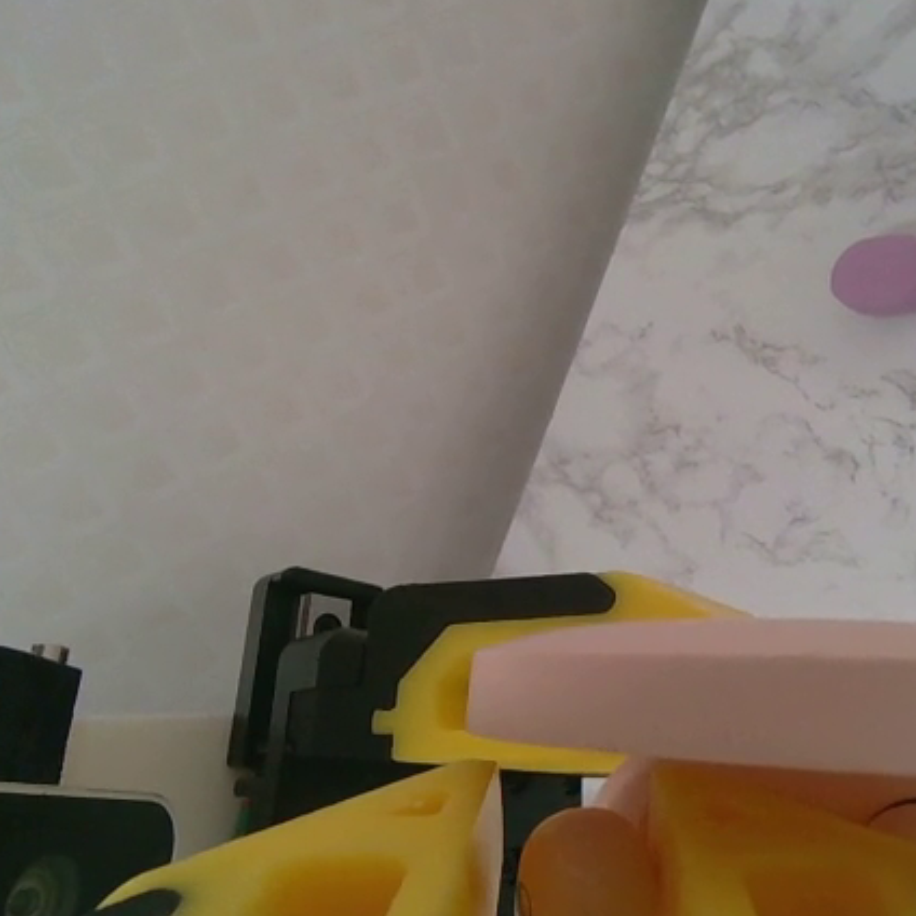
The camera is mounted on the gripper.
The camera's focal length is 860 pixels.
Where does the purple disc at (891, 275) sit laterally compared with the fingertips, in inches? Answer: right 6.6
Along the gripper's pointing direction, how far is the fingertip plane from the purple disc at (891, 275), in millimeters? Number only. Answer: 390
